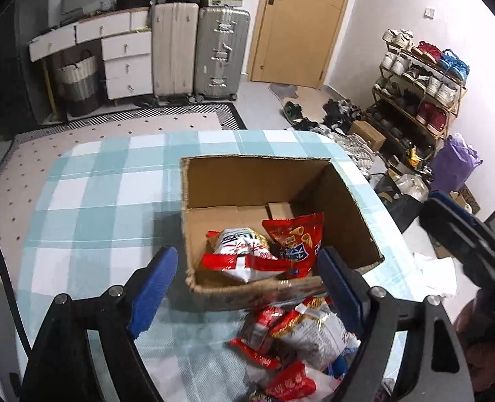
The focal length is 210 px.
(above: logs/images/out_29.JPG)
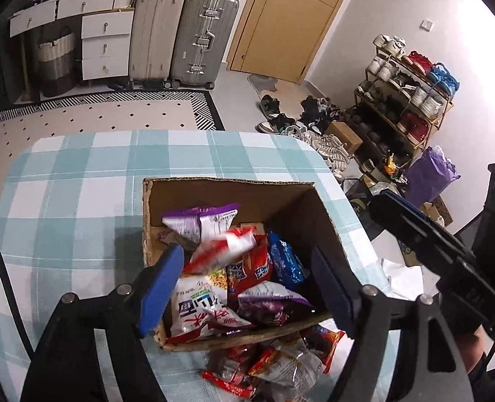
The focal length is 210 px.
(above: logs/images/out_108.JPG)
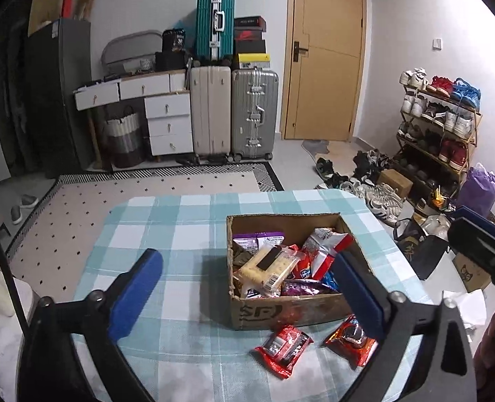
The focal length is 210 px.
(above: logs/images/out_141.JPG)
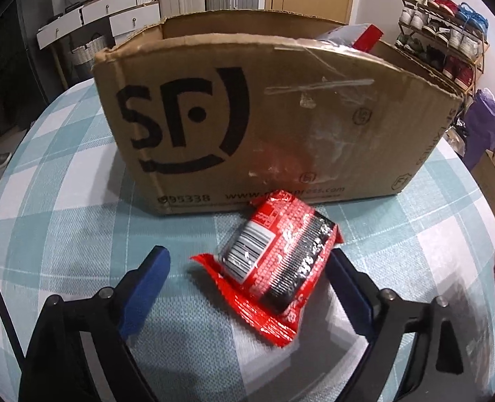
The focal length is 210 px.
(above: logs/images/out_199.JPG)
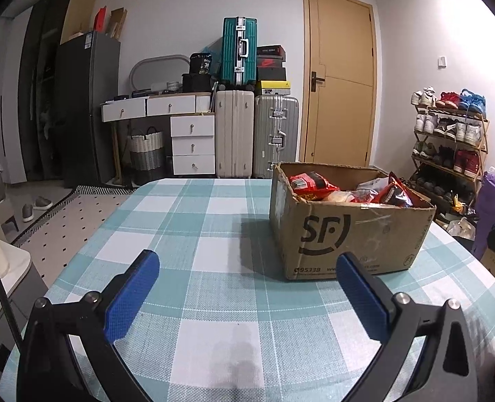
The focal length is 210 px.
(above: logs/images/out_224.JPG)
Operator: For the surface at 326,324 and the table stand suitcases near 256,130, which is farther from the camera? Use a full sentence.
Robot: Comparing the table stand suitcases near 256,130 and the surface at 326,324, the more distant object is the table stand suitcases near 256,130.
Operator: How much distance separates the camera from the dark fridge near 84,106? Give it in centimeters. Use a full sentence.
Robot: From where the picture was taken, the dark fridge near 84,106 is about 127 centimetres away.
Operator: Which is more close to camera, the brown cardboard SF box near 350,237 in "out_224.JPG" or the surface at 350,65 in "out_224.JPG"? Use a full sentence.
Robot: Looking at the brown cardboard SF box near 350,237 in "out_224.JPG" and the surface at 350,65 in "out_224.JPG", what sits nearer the lens is the brown cardboard SF box near 350,237 in "out_224.JPG".
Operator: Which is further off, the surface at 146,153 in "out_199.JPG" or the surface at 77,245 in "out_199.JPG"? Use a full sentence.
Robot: As for the surface at 146,153 in "out_199.JPG" and the surface at 77,245 in "out_199.JPG", the farther away is the surface at 77,245 in "out_199.JPG".
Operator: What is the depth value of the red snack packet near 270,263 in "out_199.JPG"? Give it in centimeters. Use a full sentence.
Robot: The red snack packet near 270,263 in "out_199.JPG" appears at a camera distance of 9 centimetres.
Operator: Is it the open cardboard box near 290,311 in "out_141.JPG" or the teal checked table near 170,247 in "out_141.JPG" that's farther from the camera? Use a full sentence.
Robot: Out of the open cardboard box near 290,311 in "out_141.JPG" and the teal checked table near 170,247 in "out_141.JPG", the one further from the camera is the teal checked table.
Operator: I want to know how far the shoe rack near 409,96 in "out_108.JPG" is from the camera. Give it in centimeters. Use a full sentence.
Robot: In camera coordinates, the shoe rack near 409,96 in "out_108.JPG" has a depth of 95 centimetres.
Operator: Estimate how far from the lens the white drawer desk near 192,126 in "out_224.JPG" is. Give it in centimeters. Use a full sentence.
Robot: From the lens, the white drawer desk near 192,126 in "out_224.JPG" is about 153 centimetres away.
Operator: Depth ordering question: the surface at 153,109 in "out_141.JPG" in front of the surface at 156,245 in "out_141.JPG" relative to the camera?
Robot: no
